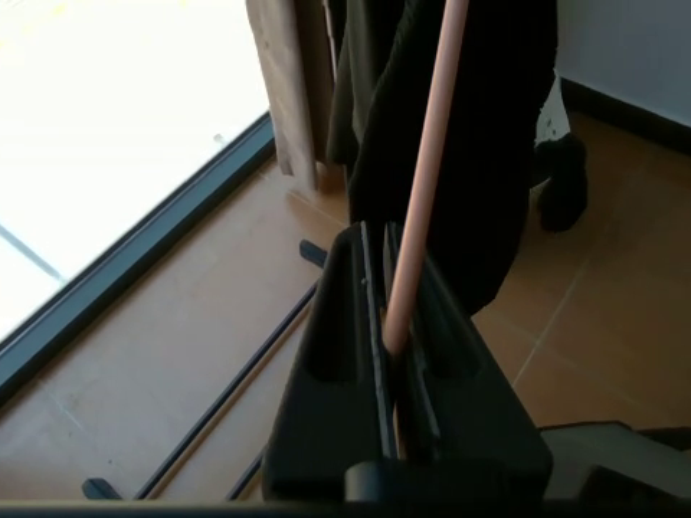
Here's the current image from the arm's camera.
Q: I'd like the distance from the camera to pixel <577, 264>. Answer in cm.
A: 122.6 centimetres
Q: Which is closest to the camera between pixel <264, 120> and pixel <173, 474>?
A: pixel <173, 474>
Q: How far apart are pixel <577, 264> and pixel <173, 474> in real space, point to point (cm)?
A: 111.4 centimetres
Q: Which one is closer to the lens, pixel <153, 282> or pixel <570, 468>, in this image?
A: pixel <570, 468>
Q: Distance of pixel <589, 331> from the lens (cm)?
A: 112.6 centimetres
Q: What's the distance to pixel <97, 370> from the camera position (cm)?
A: 117.6 centimetres
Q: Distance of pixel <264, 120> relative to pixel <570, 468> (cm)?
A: 132.3 centimetres
